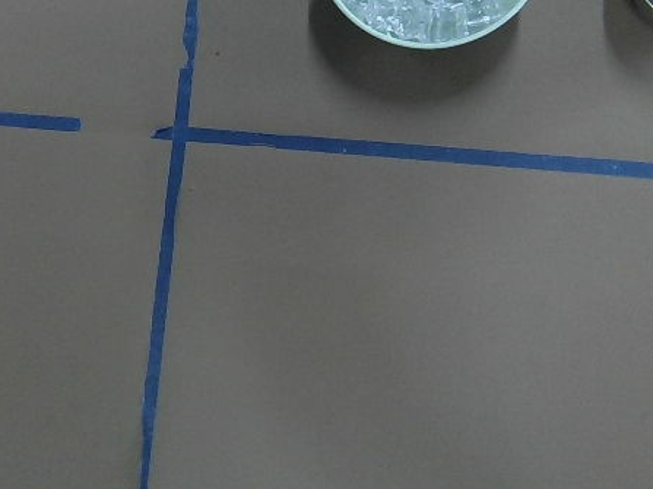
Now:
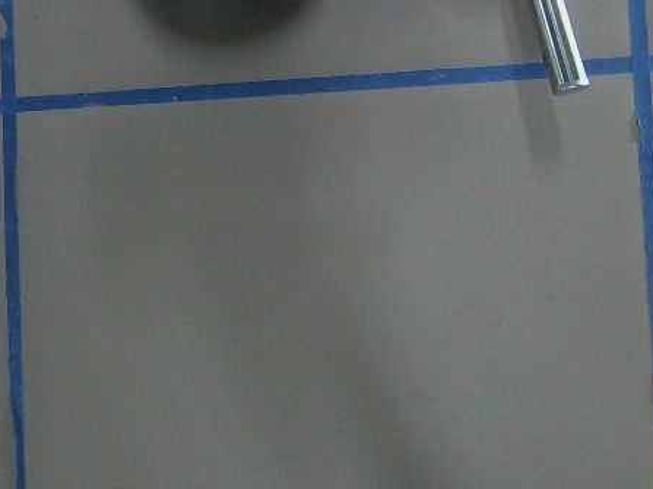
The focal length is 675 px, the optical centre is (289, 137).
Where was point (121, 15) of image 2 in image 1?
[301, 62]
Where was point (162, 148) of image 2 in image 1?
[325, 197]
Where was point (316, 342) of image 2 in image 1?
[454, 411]
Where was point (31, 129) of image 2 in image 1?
[198, 159]
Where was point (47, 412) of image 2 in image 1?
[177, 437]
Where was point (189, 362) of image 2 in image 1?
[324, 411]
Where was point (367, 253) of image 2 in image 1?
[517, 331]
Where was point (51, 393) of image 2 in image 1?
[184, 419]
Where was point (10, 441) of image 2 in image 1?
[137, 460]
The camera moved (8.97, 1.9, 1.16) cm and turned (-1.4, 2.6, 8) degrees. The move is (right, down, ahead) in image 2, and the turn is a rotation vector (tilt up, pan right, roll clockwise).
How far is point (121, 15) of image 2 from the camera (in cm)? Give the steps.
In image 1: (301, 62)
Lens distortion: small
With the camera's turn undone = (301, 62) rotated by (1.4, -2.6, -8) degrees = (259, 46)
Disparity in x = 259 - 121 = 138 px
Pixels from centre = 259 - 289 = -30 px
Depth = (focal length · move right - pixels from centre · move ahead) / disparity = (675 · 8.97 - (-30) · 1.16) / 138 = (6054.75 - (-34.8)) / 138 = 6089.55 / 138 = 44.1 cm
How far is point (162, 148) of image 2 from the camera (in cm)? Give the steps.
In image 1: (325, 197)
Lens distortion: small
With the camera's turn undone = (325, 197) rotated by (1.4, -2.6, -8) degrees = (301, 177)
Disparity in x = 301 - 162 = 139 px
Pixels from centre = 301 - 289 = 12 px
Depth = (focal length · move right - pixels from centre · move ahead) / disparity = (675 · 8.97 - 12 · 1.16) / 139 = (6054.75 - 13.92) / 139 = 6040.83 / 139 = 43.5 cm
